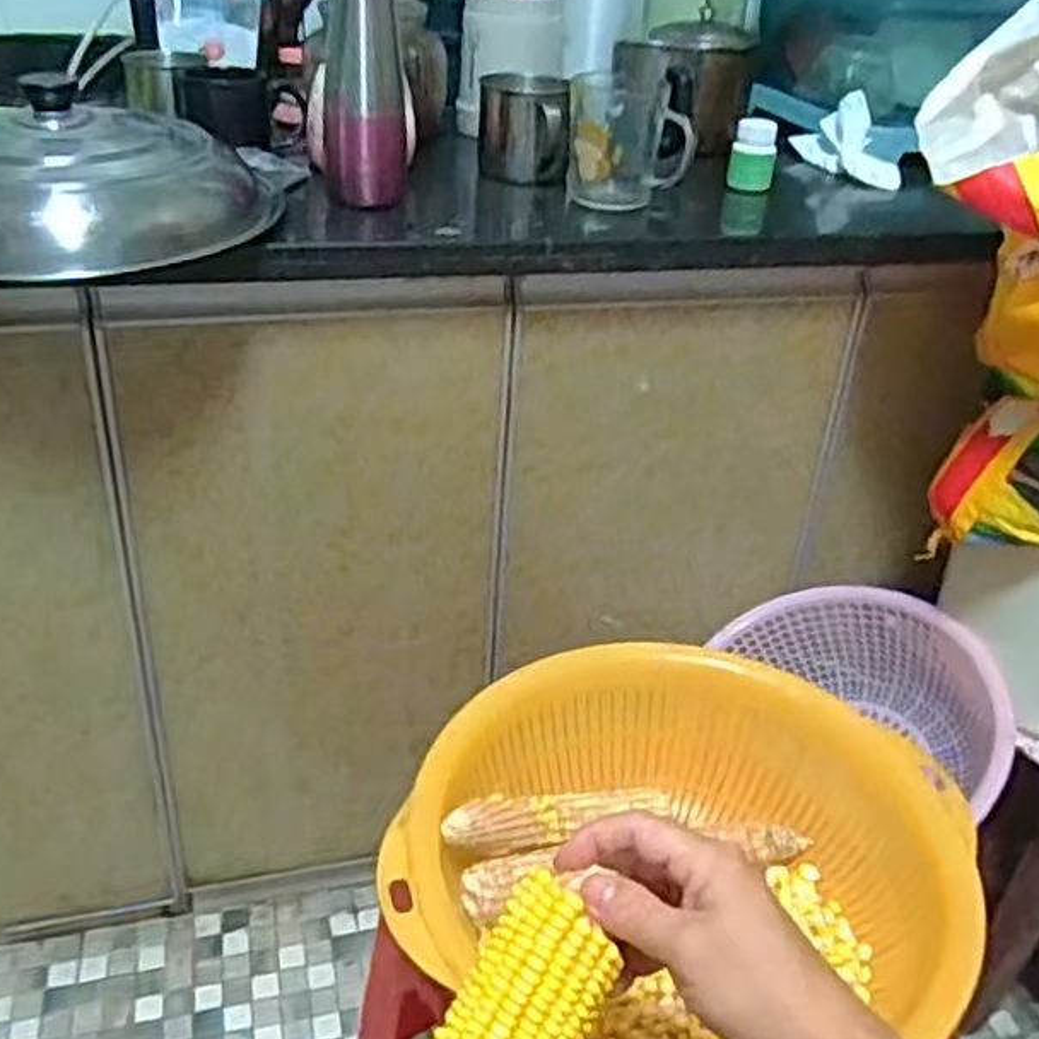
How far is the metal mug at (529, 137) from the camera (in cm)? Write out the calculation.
Endpoints: (523, 74), (523, 186)
True span ≈ 10.5 cm
Span in the image = 186 - 74 = 112 px
Focal length ≈ 1030 px
Distance = focal length · true span / span in the image = 1030 · 10.5 / 112 = 96.6 cm
